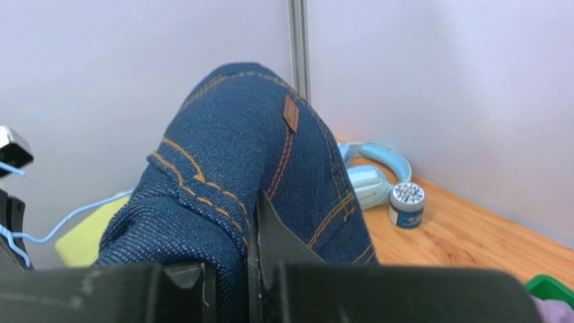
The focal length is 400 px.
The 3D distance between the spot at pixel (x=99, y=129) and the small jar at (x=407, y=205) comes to 60 centimetres.
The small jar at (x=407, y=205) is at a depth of 81 centimetres.
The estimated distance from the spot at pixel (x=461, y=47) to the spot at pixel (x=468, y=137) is 18 centimetres.
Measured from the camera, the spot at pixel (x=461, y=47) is 74 centimetres away.
